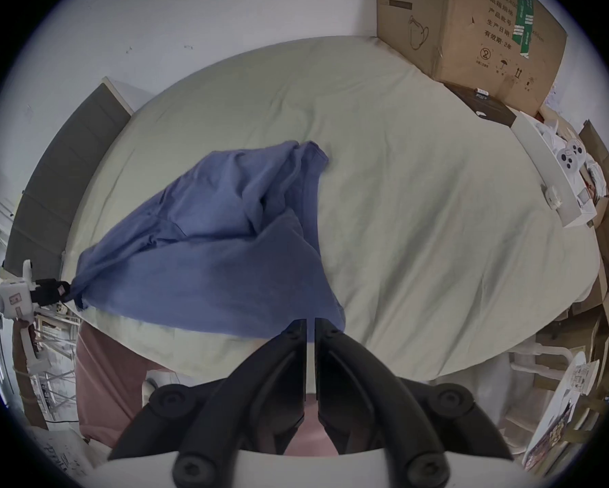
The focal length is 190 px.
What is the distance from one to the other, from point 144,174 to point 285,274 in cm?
44.5

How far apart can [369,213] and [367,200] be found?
0.061 ft

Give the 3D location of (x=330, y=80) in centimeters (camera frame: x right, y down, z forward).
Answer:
(5.7, -37.1, 33.4)

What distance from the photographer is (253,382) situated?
5.4cm

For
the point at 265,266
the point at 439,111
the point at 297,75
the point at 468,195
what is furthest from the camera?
the point at 297,75

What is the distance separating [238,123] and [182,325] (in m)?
0.36

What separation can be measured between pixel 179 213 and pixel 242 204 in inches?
4.06

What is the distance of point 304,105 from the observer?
0.30m

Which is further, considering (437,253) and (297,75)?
(297,75)

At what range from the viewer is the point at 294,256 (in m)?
0.17

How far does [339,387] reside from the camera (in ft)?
0.22

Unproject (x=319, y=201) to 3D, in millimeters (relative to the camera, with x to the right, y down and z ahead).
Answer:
(18, -50, 225)

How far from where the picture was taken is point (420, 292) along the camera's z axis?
171 millimetres

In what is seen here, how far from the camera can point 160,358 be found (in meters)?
0.19

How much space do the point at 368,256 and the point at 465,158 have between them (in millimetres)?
241

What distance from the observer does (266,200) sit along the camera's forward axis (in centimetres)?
20.3

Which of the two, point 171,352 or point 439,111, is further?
point 439,111

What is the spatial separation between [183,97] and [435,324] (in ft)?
3.02

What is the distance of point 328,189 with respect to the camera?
22.9 cm

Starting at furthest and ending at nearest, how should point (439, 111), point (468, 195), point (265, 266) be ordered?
1. point (439, 111)
2. point (468, 195)
3. point (265, 266)

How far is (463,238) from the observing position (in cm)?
17.9

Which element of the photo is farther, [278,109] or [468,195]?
[278,109]

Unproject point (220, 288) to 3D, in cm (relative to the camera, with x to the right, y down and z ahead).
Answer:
(-8.8, 4.6, 18.7)
